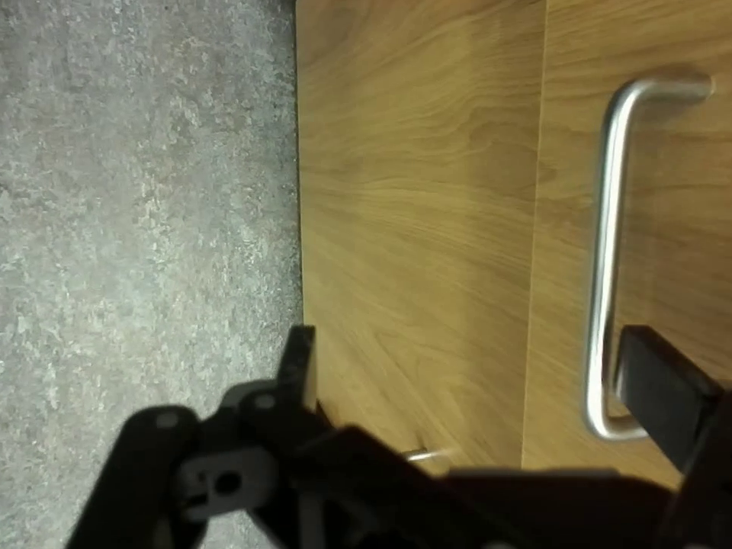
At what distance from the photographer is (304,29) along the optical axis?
720 millimetres

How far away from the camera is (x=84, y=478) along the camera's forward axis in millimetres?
876

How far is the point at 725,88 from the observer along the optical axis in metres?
0.17

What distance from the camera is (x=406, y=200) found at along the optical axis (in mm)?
437

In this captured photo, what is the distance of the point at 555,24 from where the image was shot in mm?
251

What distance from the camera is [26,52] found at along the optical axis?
745 millimetres

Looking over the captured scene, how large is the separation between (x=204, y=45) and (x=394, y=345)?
0.58 m

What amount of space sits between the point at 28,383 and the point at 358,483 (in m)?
0.90

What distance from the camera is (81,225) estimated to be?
80.8 centimetres

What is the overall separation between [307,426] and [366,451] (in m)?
0.02

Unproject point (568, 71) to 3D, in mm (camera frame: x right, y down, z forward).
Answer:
(87, -87, 242)

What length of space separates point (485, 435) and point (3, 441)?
0.80 m

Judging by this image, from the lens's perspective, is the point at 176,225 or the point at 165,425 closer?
the point at 165,425

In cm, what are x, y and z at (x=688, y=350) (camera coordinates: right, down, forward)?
(10.9, 2.6, 19.2)

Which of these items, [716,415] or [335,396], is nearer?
[716,415]

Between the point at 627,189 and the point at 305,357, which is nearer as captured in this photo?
the point at 305,357

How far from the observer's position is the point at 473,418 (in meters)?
0.35

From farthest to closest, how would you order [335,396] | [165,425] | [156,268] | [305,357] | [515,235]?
[156,268] → [335,396] → [515,235] → [305,357] → [165,425]

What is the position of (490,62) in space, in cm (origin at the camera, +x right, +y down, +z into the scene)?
(6.9, -11.7, 31.1)

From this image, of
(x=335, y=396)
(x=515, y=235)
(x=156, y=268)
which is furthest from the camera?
(x=156, y=268)

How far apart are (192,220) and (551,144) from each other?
696 millimetres

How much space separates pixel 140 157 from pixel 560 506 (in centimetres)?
83.9

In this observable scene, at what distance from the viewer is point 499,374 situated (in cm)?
31.6
